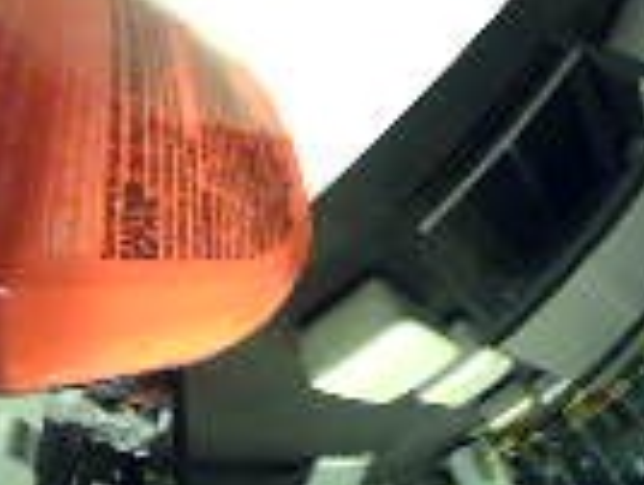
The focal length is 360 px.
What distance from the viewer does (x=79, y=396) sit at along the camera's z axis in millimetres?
989

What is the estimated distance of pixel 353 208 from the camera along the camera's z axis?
1.322m

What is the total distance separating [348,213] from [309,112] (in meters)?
0.984

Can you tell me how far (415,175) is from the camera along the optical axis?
4.320ft

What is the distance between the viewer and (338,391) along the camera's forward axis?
1654 millimetres

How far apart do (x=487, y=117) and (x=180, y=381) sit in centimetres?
152.6

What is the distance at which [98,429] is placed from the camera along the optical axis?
1.171 metres

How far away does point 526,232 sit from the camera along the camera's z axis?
5.937ft

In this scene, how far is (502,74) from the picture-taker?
1170 millimetres

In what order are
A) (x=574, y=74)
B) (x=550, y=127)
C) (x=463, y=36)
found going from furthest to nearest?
(x=550, y=127) > (x=574, y=74) > (x=463, y=36)

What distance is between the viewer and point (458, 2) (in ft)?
1.058

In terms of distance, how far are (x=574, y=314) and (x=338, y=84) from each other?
3.811 feet

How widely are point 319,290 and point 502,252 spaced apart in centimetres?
97.2

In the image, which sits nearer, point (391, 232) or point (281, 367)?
point (391, 232)

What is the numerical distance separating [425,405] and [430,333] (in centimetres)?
165.7

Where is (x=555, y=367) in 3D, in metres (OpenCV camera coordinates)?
(0.932, 0.557, 1.359)

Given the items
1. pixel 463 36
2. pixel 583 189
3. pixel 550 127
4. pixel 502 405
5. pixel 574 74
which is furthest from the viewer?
pixel 502 405

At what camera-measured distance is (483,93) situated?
1191mm

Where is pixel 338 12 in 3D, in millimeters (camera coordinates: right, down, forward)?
(22, -213, 292)

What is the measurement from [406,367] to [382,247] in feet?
1.902

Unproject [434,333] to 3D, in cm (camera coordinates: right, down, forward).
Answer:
(47.1, 39.5, 154.3)

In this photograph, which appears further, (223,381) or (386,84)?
(223,381)

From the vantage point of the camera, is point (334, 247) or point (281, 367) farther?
point (281, 367)
